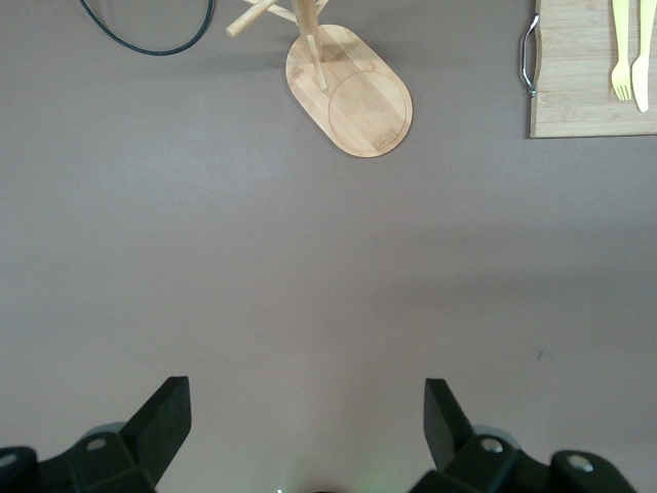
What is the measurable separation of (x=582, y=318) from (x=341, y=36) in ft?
1.968

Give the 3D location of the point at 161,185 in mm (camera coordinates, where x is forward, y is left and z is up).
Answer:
(640, 275, 106)

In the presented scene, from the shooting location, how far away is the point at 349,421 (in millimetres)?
696

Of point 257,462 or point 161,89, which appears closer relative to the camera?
point 161,89

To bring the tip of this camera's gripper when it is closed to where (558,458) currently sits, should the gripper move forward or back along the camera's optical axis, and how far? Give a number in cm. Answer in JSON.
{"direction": "back", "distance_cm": 6.6}

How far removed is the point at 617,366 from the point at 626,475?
0.206 meters

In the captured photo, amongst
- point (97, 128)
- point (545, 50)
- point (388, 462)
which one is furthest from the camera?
point (388, 462)

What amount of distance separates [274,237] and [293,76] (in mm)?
251

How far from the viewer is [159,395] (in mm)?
133

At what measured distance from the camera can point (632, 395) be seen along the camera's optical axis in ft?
2.234

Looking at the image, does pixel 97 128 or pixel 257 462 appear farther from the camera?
pixel 257 462

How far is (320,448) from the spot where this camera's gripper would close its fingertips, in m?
0.613

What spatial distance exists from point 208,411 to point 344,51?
0.636 metres

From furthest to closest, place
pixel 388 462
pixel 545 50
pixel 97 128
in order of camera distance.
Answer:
pixel 388 462, pixel 97 128, pixel 545 50

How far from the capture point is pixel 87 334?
680mm

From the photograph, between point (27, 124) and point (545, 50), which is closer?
point (545, 50)

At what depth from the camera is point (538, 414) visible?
2.260 feet

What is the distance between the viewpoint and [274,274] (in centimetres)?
65.9

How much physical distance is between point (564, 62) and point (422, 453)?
67.8 centimetres

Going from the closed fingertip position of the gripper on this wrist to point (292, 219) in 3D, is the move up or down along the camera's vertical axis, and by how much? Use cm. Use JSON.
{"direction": "up", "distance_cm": 11.3}

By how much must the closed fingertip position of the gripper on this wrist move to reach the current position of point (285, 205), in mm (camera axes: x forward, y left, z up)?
(478, 64, 135)

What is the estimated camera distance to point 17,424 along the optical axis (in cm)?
70.6

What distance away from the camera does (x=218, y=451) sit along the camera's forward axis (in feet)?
2.325

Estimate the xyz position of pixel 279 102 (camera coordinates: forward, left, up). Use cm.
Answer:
(61.9, 8.1, 23.2)

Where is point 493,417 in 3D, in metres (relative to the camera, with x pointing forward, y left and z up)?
(0.691, -0.282, -0.291)

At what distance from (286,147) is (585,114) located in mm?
460

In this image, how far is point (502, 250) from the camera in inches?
25.50
